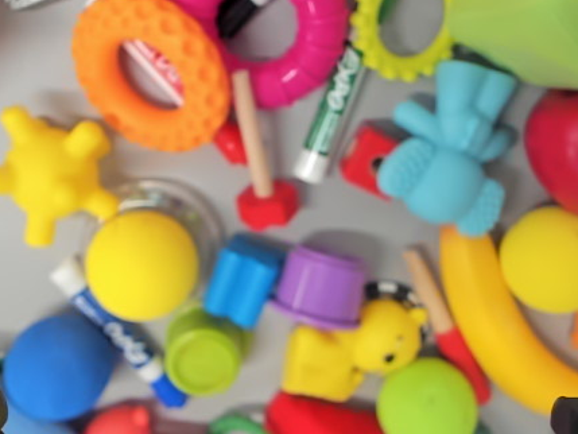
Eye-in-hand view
For this image, is the point at pixel <356, 348> less than 0.2 m away from the camera? no
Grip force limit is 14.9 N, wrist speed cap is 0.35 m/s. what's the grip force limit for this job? The grip force limit is 14.9 N.
Please tell me the depth of the purple cup at pixel <321, 286> as seen from the camera. 0.385 m
distance camera the green cone at pixel <549, 2> 0.303 m
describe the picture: A slightly blurry view of many brightly colored toys and a few markers scattered over a grey surface, with dark gripper tips at the lower edges.
what is distance between the purple cup at pixel <321, 286> and the green ball at pixel <429, 406> 0.098 m
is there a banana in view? Yes, there is.
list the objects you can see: Expo markers, toy rings, colored balls, small cups, a banana, toy hammers, a spiky yellow toy, and yellow and light-blue animal toys.
